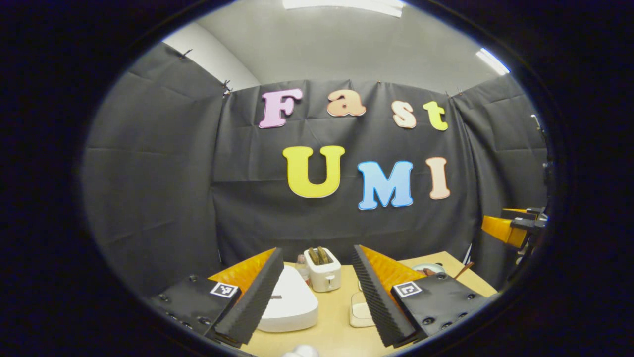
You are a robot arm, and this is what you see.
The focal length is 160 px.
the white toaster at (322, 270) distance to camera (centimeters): 58.6
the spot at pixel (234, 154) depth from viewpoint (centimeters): 93.5
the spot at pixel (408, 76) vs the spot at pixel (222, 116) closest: spot at pixel (222, 116)
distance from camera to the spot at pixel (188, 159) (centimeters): 72.5
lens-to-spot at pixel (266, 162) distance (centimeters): 93.2
